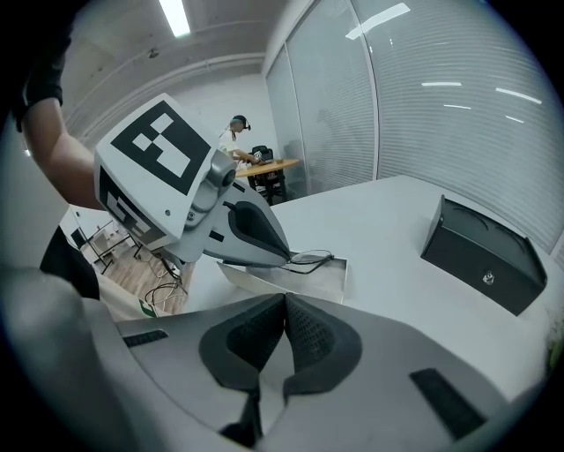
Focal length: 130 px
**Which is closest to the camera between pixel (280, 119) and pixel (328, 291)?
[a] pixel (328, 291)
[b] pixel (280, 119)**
[a] pixel (328, 291)

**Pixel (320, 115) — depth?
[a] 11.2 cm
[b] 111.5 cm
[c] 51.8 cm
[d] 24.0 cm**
[b] 111.5 cm

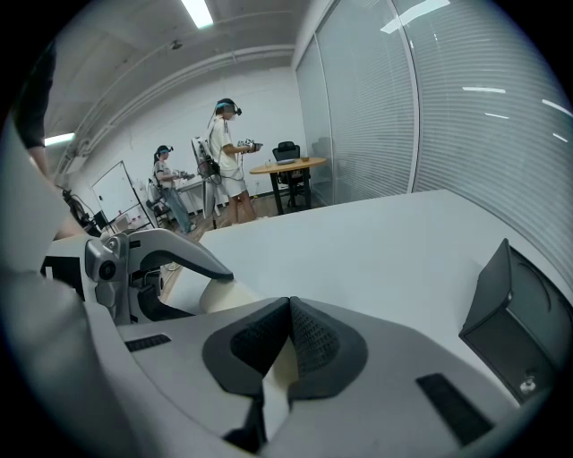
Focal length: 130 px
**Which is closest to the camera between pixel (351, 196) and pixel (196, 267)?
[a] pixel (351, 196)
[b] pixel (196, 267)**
[b] pixel (196, 267)

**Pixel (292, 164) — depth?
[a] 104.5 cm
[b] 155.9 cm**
[b] 155.9 cm

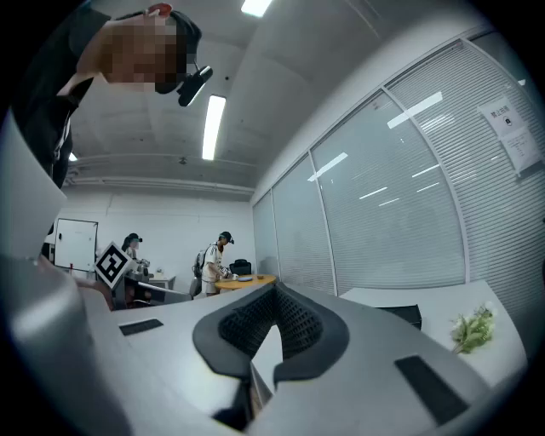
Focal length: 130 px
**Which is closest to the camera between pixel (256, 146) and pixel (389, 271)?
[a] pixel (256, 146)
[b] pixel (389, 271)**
[b] pixel (389, 271)

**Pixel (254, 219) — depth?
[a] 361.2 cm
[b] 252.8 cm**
[a] 361.2 cm

